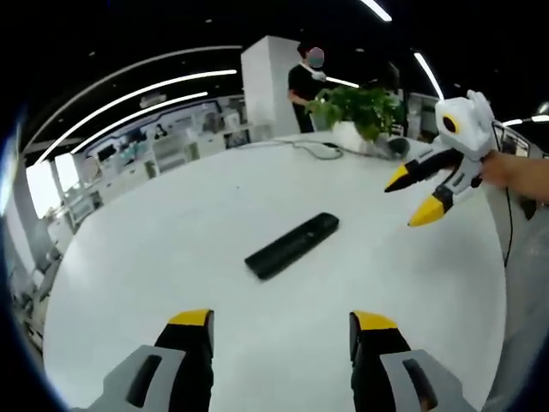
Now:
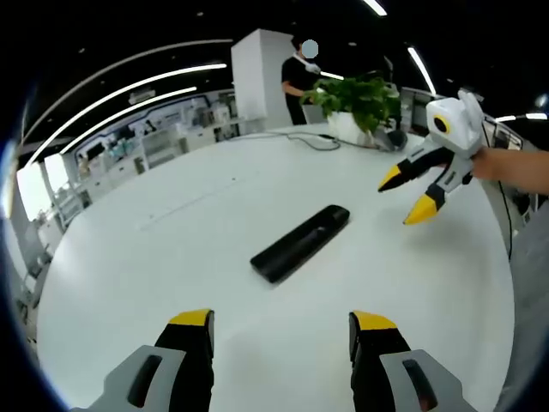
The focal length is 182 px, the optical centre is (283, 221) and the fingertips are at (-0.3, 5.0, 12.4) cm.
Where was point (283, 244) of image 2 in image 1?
[275, 246]
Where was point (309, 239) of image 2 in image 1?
[299, 243]
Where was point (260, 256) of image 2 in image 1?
[255, 256]
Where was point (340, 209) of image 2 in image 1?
[331, 218]
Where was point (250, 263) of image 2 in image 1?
[244, 262]
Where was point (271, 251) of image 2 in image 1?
[266, 251]
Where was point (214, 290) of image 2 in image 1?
[213, 290]
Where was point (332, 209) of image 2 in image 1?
[324, 217]
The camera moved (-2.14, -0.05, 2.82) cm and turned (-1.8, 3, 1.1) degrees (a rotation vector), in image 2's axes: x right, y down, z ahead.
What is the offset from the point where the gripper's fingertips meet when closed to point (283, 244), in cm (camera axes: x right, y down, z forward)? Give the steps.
Match in image 1: (275, 246)
Lens distortion: small
Corrected for the turn = (275, 246) rotated by (1.8, -3, -1.1) degrees = (266, 241)
Disparity in x = 266 - 283 = -17 px
Pixels from centre = 266 - 283 = -17 px
Depth = (focal length * move right - pixels from centre * move ahead) / disparity = (182 * (-2.14) - (-17) * 2.82) / (-17) = (-389.48 - (-47.94)) / (-17) = -341.54 / (-17) = 20.1 cm
Right of the camera = (x - centre x) * depth / focal length = (283 - 283) * 20.1 / 182 = 0.0 cm
Down from the camera = (y - centre y) * depth / focal length = (244 - 221) * 20.1 / 182 = 2.5 cm
From the fingertips = (right, down, depth) - fingertips = (0.0, 2.5, 20.1) - (-0.3, 5.0, 12.4) = (0.3, -2.5, 7.7) cm
Between the fingers? no
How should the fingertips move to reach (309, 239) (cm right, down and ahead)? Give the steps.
Match in image 1: (299, 243)
Lens distortion: small
Corrected for the turn = (299, 243) rotated by (1.8, -3, -1.1) degrees = (290, 237)
Disparity in x = 290 - 309 = -19 px
Pixels from centre = 290 - 283 = 7 px
Depth = (focal length * move right - pixels from centre * move ahead) / disparity = (182 * (-2.14) - 7 * 2.82) / (-19) = (-389.48 - 19.74) / (-19) = -409.22 / (-19) = 21.5 cm
Right of the camera = (x - centre x) * depth / focal length = (309 - 283) * 21.5 / 182 = 3.1 cm
Down from the camera = (y - centre y) * depth / focal length = (239 - 221) * 21.5 / 182 = 2.1 cm
From the fingertips = (right, down, depth) - fingertips = (3.1, 2.1, 21.5) - (-0.3, 5.0, 12.4) = (3.4, -2.9, 9.1) cm
Between the fingers? no
